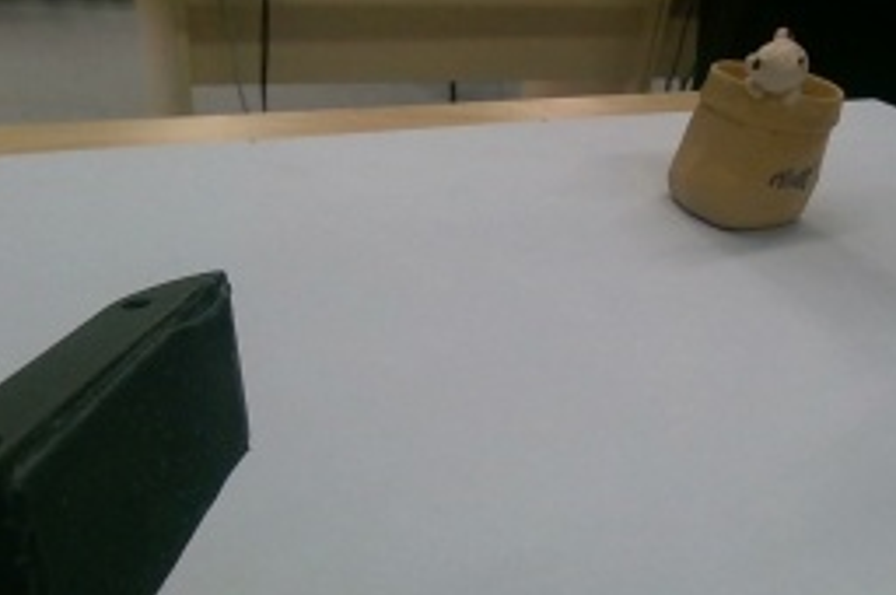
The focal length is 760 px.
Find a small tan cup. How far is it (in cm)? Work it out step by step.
Pixel: (747, 159)
Opposite edges: (692, 126), (818, 168)
Size in the image = √((818 - 692)² + (168 - 126)²) = 133 px
Actual size ≈ 7.3 cm
Distance from the camera = focal length · actual size / size in the image = 760 · 7.3 / 133 = 41.7 cm
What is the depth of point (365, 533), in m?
0.210
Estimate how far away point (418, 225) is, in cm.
37.3
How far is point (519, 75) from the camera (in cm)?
194.7
